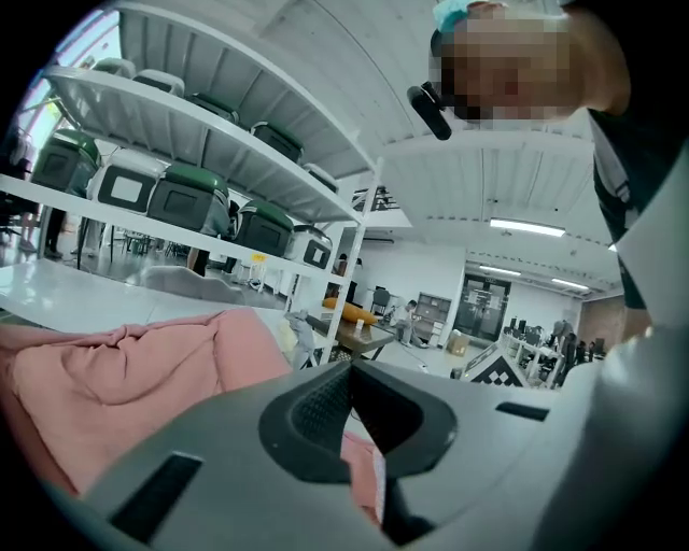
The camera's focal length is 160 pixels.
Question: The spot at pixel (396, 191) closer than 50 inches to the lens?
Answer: No.

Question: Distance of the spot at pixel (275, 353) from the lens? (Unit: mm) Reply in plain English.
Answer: The distance from the camera to the spot at pixel (275, 353) is 355 millimetres.

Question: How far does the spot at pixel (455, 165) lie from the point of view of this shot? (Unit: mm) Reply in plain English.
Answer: The range from the camera to the spot at pixel (455, 165) is 1667 millimetres.

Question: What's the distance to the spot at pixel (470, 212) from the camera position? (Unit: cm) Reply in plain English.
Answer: The depth of the spot at pixel (470, 212) is 248.4 centimetres.

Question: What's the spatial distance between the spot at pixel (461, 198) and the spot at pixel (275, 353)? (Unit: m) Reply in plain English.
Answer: In the real scene, the spot at pixel (461, 198) and the spot at pixel (275, 353) are separated by 3.217 metres, point to point.

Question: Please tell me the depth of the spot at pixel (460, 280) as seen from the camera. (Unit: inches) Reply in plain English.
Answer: Seen from the camera, the spot at pixel (460, 280) lies at a depth of 142.8 inches.

